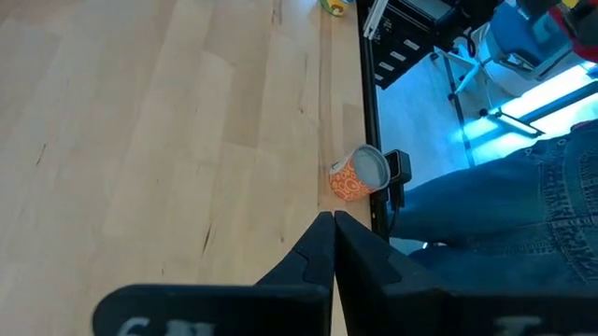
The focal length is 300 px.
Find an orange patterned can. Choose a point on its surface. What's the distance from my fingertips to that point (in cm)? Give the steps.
Where the fingertips would meet: pixel (329, 224), depth ≈ 11.0 cm
Orange patterned can: pixel (360, 173), depth ≈ 40.0 cm
Ahead = object depth - fingertip depth = 40.0 - 11.0 = 29.0 cm
Right of the fingertips ≈ 6.7 cm
Down from the fingertips ≈ -1.7 cm
Straight-line distance = sqrt(ahead^2 + right^2 + down^2) = sqrt(29.0^2 + 6.7^2 + (-1.7)^2) = 29.8 cm
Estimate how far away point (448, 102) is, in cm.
250.6
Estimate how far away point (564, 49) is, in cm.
212.2
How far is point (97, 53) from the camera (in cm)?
34.3
